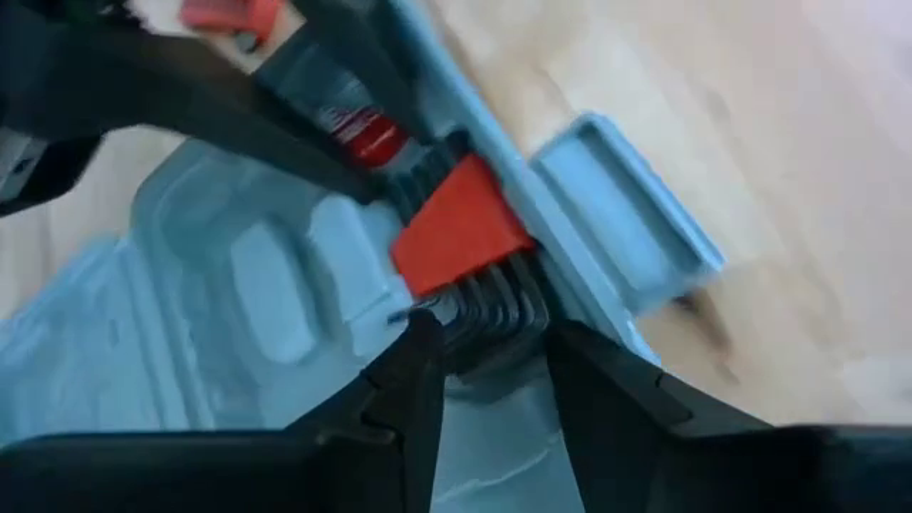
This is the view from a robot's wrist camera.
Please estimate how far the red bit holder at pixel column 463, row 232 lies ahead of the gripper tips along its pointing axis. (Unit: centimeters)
1.8
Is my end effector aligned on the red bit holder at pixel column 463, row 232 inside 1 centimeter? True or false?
false
